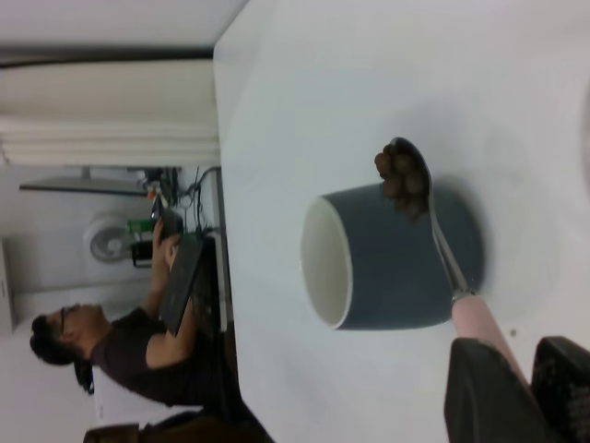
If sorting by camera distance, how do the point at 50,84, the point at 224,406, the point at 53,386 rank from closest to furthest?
1. the point at 50,84
2. the point at 224,406
3. the point at 53,386

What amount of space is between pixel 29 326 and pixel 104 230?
1.838ft

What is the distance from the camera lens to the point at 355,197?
1.043 feet

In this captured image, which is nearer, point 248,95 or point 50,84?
point 248,95

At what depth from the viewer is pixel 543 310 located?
0.290 meters

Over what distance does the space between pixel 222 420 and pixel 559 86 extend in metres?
1.698

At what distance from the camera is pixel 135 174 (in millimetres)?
2091

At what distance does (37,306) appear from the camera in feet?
8.697

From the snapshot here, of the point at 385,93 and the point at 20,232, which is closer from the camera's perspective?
the point at 385,93

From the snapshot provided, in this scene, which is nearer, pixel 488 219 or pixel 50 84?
pixel 488 219

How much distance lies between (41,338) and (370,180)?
74.69 inches

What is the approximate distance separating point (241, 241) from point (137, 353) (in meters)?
1.116

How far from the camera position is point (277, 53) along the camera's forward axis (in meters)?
0.619

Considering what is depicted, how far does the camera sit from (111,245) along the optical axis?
8.801 ft

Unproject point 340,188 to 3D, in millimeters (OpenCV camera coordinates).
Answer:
(45, -33, 496)

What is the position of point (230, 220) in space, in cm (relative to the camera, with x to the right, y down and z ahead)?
(-9.5, -1.0, 89.0)

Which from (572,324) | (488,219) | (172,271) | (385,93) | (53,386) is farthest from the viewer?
(53,386)

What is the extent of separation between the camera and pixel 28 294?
263.7 cm

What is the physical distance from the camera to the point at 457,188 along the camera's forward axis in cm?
34.5

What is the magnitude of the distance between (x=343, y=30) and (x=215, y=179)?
873 mm

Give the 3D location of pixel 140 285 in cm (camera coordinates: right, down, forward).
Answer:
(-72.8, 28.9, 274.6)

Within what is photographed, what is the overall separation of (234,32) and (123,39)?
0.620 feet

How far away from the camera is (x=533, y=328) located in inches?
11.74
